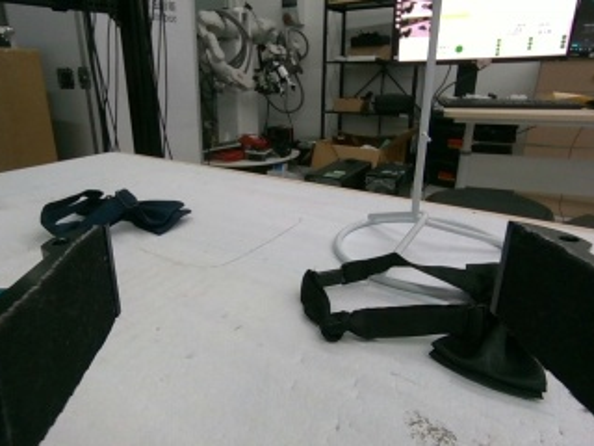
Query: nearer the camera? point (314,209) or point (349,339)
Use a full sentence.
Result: Depth-wise, of point (314,209) and point (349,339), the nearer is point (349,339).
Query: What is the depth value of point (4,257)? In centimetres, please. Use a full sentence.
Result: The depth of point (4,257) is 29.7 centimeters.
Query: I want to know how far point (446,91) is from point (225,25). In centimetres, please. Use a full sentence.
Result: As the crow flies, point (446,91) to point (225,25) is 161.5 centimeters.
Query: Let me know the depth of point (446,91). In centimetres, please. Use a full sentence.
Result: The depth at point (446,91) is 279.4 centimeters.
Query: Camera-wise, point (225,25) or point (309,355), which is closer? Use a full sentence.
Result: In the depth comparison of point (225,25) and point (309,355), the closer one is point (309,355).
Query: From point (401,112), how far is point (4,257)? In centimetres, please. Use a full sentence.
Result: From point (401,112) to point (4,257) it is 289.4 centimeters.
